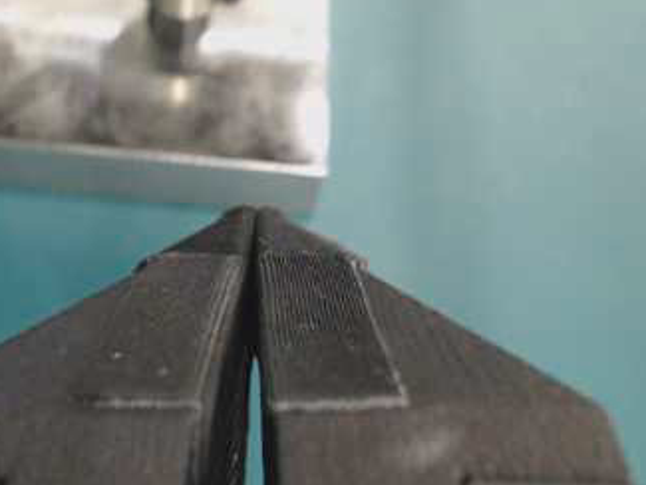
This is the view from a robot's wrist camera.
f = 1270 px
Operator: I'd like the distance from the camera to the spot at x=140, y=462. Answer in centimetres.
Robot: 8.2 centimetres or so.
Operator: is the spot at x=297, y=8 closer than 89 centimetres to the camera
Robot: yep
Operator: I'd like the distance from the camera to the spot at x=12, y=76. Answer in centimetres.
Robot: Its depth is about 35.1 centimetres.
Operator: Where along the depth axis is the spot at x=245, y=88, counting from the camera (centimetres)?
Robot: About 36.2 centimetres.
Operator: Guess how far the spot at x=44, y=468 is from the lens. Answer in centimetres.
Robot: I'd estimate 8.1 centimetres.
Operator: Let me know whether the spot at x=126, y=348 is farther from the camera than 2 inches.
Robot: yep
